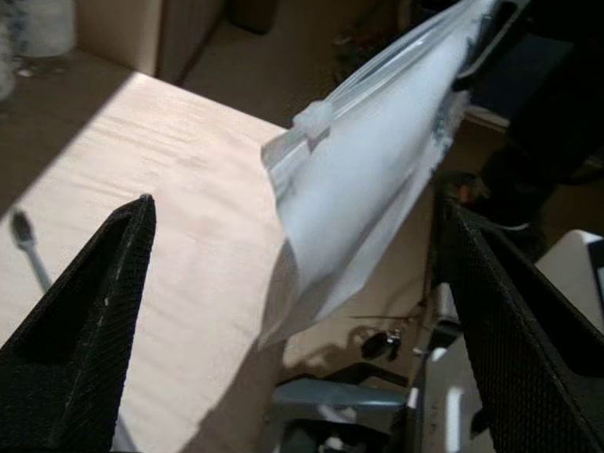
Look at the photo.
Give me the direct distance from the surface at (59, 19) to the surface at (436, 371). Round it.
47 centimetres
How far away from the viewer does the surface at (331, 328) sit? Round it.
123 centimetres
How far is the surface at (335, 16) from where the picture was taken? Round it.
228 centimetres
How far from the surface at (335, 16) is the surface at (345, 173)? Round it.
231 centimetres
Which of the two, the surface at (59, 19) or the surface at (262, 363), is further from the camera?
the surface at (59, 19)
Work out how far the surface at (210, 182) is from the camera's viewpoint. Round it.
40 centimetres
